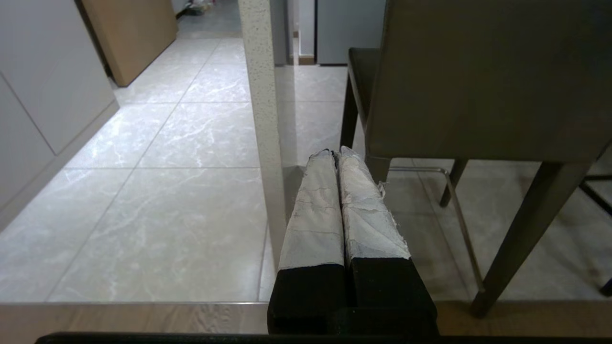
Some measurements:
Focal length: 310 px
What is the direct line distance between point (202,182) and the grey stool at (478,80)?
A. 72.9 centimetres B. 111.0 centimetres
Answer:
B. 111.0 centimetres
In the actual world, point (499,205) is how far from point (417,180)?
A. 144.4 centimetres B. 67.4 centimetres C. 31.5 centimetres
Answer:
C. 31.5 centimetres
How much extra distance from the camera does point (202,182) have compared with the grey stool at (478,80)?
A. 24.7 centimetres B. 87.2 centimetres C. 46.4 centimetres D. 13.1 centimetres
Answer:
B. 87.2 centimetres
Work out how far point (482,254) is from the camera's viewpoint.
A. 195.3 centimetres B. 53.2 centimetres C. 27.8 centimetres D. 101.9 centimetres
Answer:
D. 101.9 centimetres
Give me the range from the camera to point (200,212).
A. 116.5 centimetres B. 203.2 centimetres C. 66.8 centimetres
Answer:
A. 116.5 centimetres
